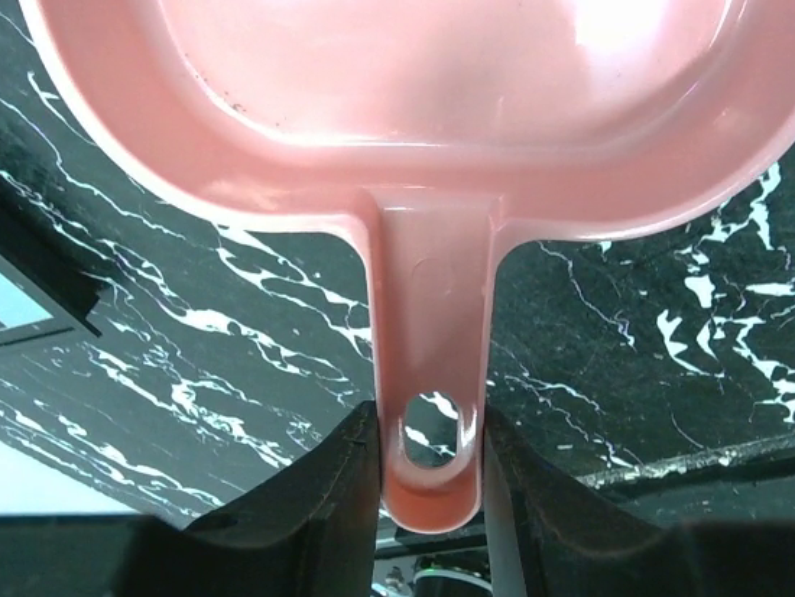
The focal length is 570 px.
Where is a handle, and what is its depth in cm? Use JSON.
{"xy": [431, 266], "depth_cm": 11.2}
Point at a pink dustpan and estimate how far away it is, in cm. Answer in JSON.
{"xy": [441, 133], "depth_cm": 12.0}
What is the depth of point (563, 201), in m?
0.11
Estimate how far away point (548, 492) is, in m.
0.09
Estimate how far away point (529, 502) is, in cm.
8.4
